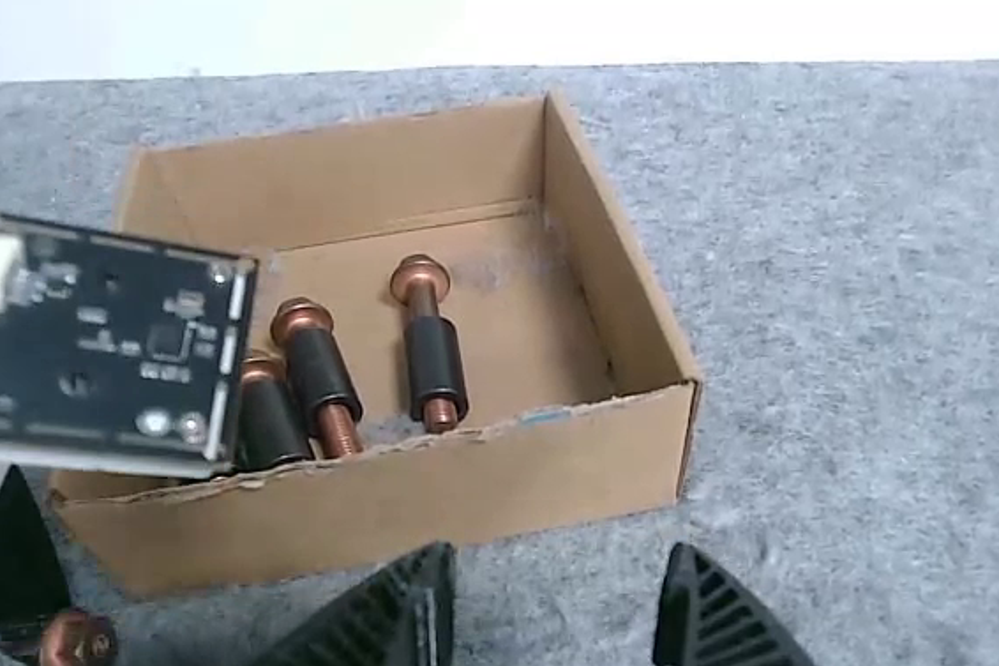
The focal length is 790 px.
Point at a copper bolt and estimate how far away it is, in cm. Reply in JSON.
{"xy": [78, 649], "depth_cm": 19.3}
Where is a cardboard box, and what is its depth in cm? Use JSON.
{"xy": [581, 370], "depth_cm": 26.9}
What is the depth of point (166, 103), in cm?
41.9
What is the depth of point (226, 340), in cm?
13.2
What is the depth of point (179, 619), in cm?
21.5
